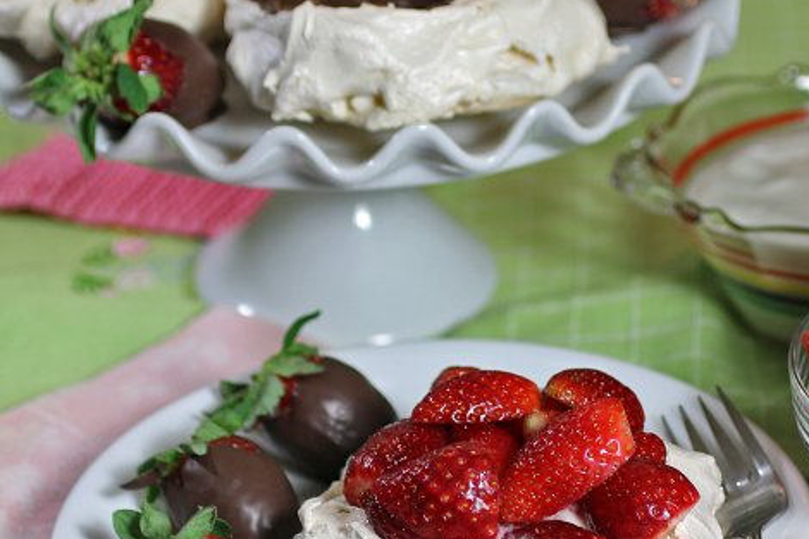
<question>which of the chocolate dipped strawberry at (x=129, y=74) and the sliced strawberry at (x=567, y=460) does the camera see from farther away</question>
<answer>The chocolate dipped strawberry.</answer>
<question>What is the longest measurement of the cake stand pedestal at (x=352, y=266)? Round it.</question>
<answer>Approx. 10cm.</answer>
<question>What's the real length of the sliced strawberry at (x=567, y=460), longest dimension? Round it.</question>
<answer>Approx. 4cm.</answer>
